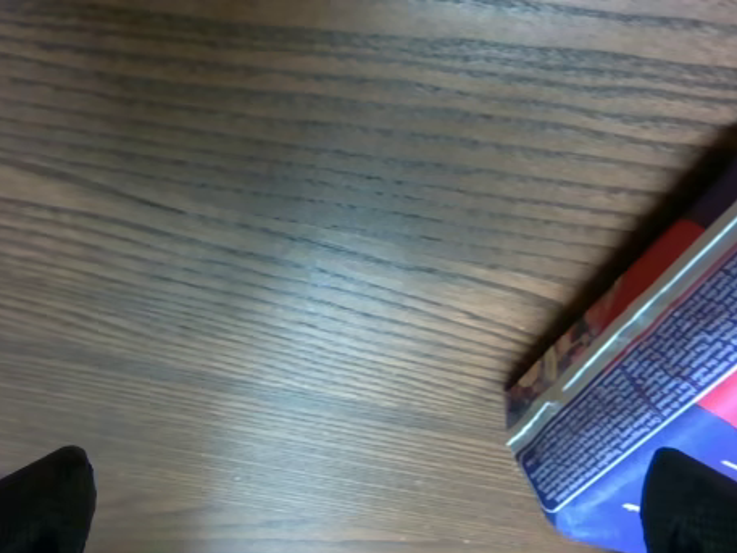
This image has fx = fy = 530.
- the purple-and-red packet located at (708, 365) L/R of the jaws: right
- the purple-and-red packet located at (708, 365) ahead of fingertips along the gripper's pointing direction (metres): 0.035
